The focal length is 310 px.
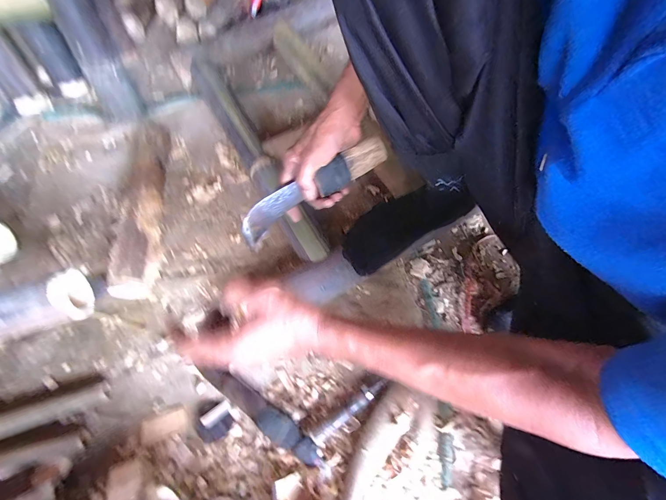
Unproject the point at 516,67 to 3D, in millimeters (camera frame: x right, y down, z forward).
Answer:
(131, -131, 225)

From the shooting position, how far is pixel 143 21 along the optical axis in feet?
2.623

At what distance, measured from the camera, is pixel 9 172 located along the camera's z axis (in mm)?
656

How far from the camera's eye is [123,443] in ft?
1.558

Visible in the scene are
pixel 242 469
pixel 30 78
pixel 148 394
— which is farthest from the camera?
pixel 30 78

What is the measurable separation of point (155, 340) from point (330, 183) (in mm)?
399

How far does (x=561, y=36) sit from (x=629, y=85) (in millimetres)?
47

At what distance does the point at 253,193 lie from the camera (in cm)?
64.6

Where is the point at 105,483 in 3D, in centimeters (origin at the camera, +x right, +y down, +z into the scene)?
(-32.7, 33.6, 45.2)

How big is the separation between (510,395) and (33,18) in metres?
0.942

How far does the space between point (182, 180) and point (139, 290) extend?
0.772 ft

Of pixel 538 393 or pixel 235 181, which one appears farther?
pixel 235 181

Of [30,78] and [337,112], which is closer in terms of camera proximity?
[337,112]

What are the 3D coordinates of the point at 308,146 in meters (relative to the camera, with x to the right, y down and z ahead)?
(-0.031, -0.129, 0.395)

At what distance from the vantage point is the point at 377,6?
201mm

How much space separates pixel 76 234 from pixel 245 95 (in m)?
0.475

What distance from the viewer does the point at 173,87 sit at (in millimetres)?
759

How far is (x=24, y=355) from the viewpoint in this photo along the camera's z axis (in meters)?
0.513

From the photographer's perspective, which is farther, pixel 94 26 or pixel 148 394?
pixel 94 26

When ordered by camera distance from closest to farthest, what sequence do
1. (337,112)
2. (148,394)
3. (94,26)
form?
(337,112)
(148,394)
(94,26)

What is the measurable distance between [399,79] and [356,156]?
0.185m

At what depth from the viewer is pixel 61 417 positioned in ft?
1.555

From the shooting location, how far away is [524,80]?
232 millimetres
